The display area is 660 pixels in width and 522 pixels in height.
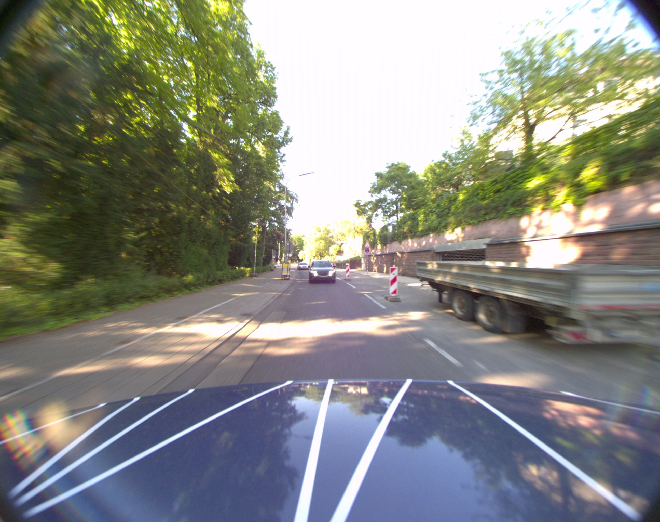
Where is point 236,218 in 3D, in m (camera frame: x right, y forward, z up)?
(-6.07, 14.87, 2.89)

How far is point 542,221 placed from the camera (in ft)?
30.2

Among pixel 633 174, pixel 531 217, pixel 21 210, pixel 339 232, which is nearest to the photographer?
pixel 21 210

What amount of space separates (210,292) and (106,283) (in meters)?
4.05

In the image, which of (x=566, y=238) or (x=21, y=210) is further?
(x=566, y=238)

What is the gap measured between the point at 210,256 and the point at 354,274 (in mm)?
17505

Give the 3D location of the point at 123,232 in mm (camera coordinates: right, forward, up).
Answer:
(-6354, 7079, 941)

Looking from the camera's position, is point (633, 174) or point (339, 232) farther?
point (339, 232)

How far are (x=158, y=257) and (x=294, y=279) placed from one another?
1061 cm

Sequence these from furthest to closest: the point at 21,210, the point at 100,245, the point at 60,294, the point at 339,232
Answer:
the point at 339,232, the point at 100,245, the point at 60,294, the point at 21,210

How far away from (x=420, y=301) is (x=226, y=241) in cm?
1111

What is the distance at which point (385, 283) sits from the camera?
16008mm

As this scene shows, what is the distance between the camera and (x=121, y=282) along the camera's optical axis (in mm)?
7289

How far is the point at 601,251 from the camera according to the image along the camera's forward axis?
22.2 feet

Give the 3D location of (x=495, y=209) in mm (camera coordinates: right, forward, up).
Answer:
(8395, 11863, 2738)

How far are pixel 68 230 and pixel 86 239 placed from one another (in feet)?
1.40

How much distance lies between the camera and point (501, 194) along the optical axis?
11.8 metres

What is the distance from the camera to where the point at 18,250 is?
181 inches

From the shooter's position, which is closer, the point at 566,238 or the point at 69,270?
the point at 69,270

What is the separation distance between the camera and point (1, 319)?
151 inches

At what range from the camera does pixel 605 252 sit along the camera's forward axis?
6.67 m

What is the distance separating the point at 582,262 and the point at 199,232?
14228 millimetres

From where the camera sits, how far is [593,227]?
7.49 meters
